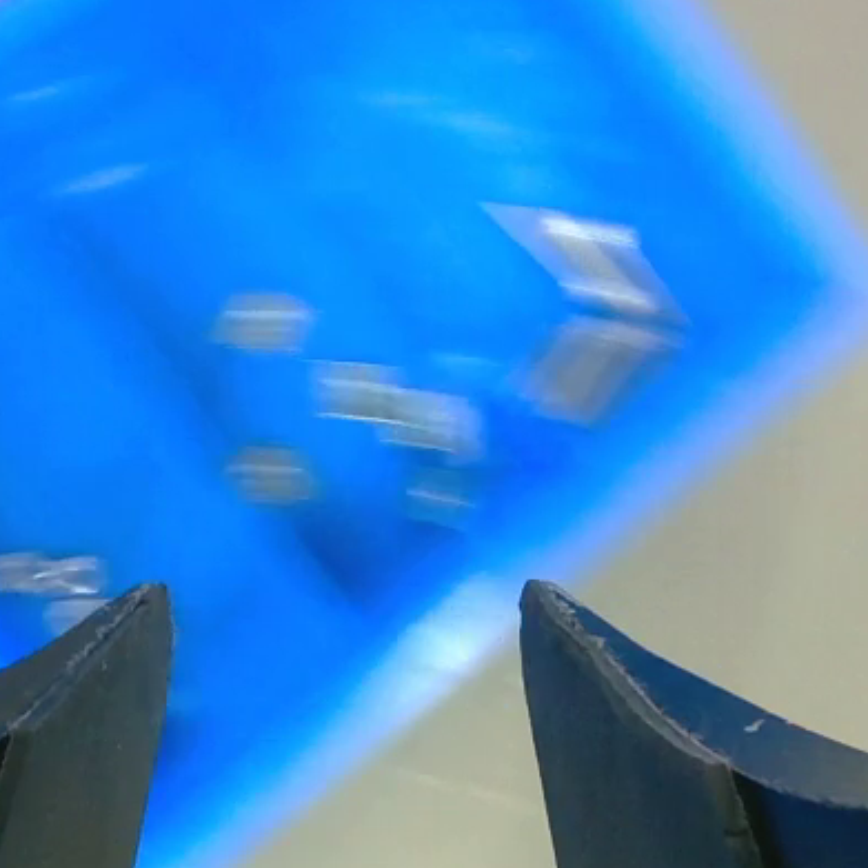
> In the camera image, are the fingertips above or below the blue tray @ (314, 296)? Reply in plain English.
The fingertips appear below the blue tray @ (314, 296) in the camera image.
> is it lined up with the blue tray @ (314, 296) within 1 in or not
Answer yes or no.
no
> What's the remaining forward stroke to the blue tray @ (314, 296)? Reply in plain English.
The axial distance from the jaws to the blue tray @ (314, 296) is 6.4 in.
